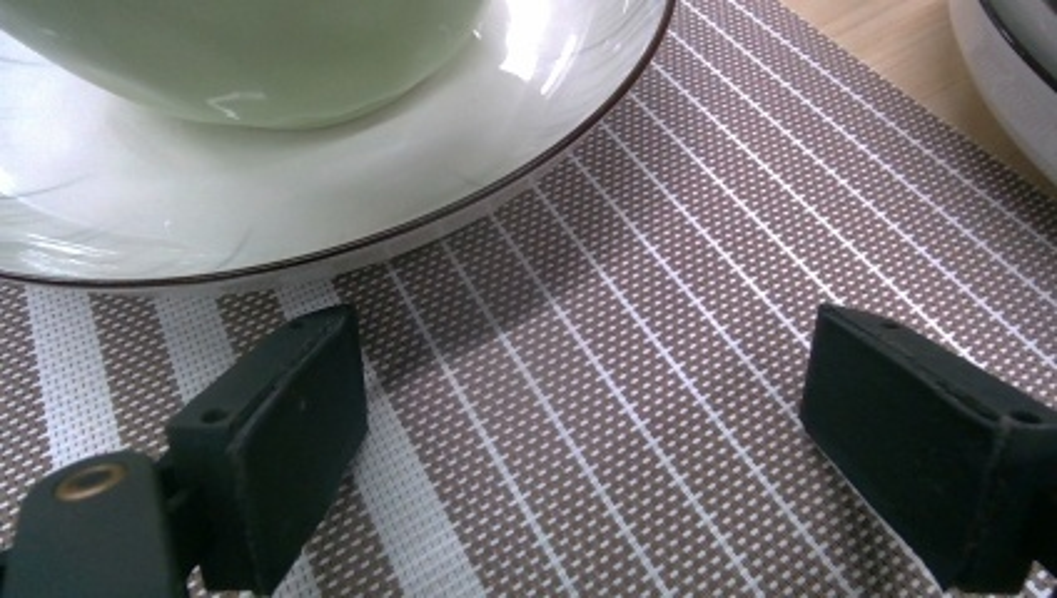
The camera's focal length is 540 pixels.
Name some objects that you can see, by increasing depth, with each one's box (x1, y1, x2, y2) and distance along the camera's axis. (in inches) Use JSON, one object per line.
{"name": "light green bowl", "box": [0, 0, 484, 130], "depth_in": 3.5}
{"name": "striped woven placemat", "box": [0, 0, 1057, 596], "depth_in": 4.1}
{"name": "white plate", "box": [0, 0, 673, 289], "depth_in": 4.7}

